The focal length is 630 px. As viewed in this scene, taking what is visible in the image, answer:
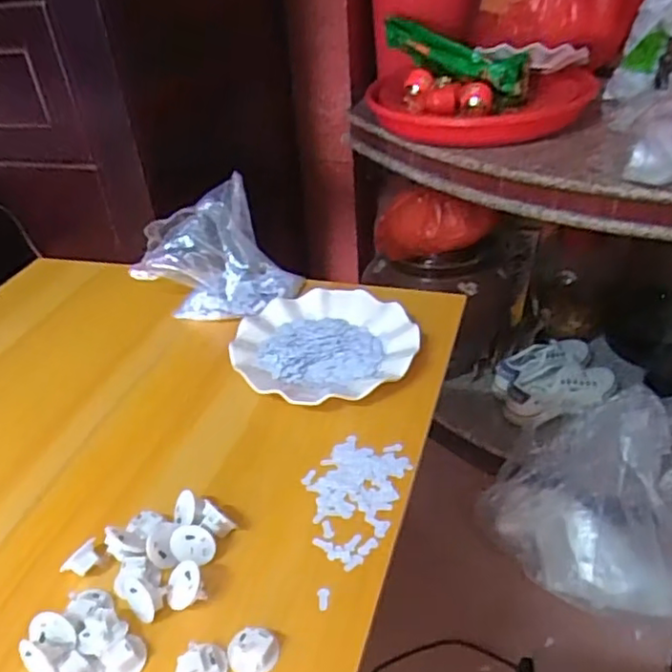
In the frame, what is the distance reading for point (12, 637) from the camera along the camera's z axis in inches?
16.04

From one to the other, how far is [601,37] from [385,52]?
1.161 ft

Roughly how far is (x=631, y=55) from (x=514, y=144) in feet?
0.827

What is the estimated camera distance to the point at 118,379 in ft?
2.093

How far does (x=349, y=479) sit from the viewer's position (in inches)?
19.98

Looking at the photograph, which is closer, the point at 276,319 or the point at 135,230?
the point at 276,319

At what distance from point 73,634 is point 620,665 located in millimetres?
821

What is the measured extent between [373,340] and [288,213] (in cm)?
85.4

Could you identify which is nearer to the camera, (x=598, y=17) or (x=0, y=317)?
(x=0, y=317)

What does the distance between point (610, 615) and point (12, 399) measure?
0.909 m

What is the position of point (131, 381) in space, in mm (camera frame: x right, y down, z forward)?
(-210, 48, 635)

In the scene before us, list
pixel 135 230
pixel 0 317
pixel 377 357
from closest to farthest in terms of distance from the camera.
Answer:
pixel 377 357
pixel 0 317
pixel 135 230

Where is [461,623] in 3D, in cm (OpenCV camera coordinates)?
(20.0, 46.0, 96.5)

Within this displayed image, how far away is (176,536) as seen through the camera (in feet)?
1.442

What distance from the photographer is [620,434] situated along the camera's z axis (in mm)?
949

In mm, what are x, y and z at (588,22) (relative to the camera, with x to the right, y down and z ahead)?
(397, -488, 1081)

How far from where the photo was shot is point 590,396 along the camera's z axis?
122.9 cm

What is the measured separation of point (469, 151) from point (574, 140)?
16.7 centimetres

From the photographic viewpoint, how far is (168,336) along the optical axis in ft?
2.312

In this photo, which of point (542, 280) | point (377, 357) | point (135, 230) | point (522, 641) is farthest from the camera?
point (542, 280)

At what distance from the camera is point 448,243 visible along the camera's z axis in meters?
1.183

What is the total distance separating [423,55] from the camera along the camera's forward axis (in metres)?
1.067

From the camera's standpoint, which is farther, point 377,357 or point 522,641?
point 522,641
